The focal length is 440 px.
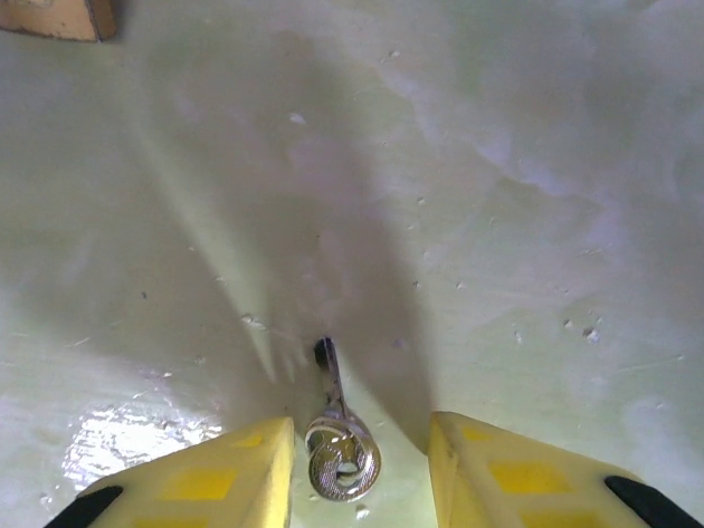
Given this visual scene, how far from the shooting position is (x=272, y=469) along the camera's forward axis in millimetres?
72

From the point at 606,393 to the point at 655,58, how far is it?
77mm

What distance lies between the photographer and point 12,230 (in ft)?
0.327

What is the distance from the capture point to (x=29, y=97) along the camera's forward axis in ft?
0.332

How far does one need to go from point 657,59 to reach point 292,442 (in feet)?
0.387

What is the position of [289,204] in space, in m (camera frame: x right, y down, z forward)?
(-0.014, -0.013, 0.098)

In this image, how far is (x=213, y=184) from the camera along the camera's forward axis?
99 mm

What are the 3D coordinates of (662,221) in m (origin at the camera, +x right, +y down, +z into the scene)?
(0.069, -0.010, 0.096)

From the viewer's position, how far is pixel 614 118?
9.7 centimetres

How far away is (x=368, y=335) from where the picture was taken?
97 mm

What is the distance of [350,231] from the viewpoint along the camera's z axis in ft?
0.321

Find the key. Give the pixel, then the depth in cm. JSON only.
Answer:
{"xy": [338, 428], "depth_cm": 9.3}

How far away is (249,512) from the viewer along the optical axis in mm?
60

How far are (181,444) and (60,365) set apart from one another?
33 millimetres

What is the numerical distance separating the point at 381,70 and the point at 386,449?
0.085 m
